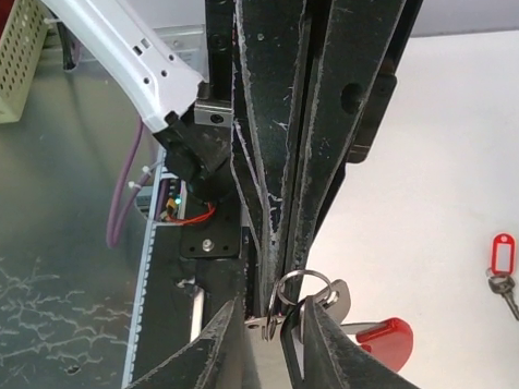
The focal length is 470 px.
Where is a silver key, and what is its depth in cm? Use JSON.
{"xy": [503, 283], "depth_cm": 49.8}
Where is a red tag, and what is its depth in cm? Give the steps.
Position in the image: (503, 245)
Edge pixels: (502, 272), (504, 233)
Apparent size = sqrt((504 - 502)**2 + (272 - 233)**2) = 39 px
Real size ~ 4.3 cm
Depth = focal length * real size / apparent size = 470 * 4.3 / 39 = 51.8 cm
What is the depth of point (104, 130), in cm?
66.0
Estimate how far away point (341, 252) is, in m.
0.54
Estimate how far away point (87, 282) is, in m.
0.55
